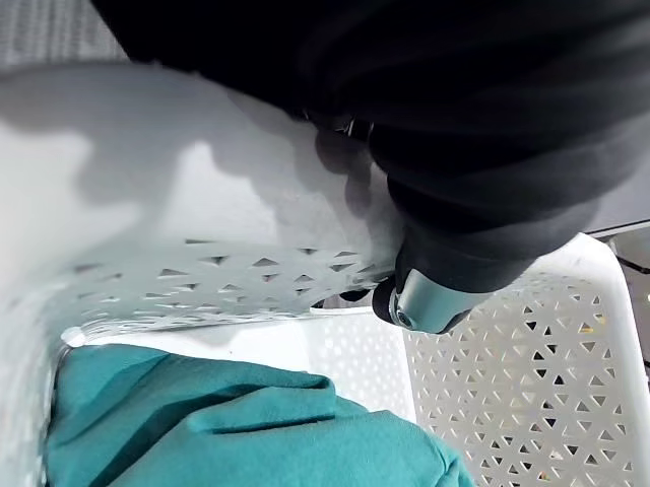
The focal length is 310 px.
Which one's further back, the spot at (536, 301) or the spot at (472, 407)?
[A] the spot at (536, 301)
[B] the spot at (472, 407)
B
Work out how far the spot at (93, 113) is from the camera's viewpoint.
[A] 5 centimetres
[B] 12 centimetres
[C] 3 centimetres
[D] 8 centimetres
A
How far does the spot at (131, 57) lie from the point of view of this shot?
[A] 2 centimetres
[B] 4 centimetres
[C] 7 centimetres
C
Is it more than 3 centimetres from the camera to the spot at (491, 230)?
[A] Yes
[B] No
A
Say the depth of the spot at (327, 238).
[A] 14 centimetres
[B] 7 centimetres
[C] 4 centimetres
B
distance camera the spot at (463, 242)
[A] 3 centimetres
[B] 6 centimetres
B
